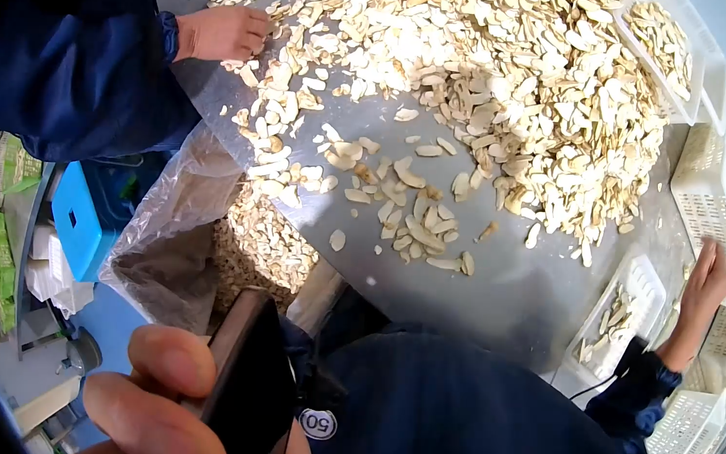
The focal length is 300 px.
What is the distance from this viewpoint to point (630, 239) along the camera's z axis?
40.7 centimetres

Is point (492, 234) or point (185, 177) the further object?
point (185, 177)

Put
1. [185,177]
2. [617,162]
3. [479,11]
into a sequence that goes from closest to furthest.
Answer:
1. [479,11]
2. [617,162]
3. [185,177]

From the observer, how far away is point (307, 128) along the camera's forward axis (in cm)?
39.9

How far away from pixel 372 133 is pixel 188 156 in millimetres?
387

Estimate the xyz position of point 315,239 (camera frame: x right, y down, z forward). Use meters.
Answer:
(-0.066, 0.017, 0.403)

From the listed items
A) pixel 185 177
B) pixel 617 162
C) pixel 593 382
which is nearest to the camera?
pixel 617 162

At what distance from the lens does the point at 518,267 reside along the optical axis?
0.40 m

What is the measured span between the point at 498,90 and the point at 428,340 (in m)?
0.33

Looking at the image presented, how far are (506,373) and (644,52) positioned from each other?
433 millimetres

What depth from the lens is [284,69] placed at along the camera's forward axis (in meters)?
0.39

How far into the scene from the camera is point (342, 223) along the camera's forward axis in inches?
15.65

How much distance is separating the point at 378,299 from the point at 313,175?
0.19 metres

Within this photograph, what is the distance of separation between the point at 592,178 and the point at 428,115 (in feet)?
0.87

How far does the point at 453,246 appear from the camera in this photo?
0.40 meters

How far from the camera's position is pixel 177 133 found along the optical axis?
0.60 m

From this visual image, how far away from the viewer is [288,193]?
1.298 feet

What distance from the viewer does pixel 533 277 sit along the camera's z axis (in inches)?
15.76

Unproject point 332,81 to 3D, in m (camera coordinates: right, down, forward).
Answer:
(-0.052, -0.210, 0.398)

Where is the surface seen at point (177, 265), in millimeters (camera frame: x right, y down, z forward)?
(-468, 98, 637)

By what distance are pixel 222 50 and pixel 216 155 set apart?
0.34m

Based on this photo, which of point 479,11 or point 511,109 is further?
point 511,109
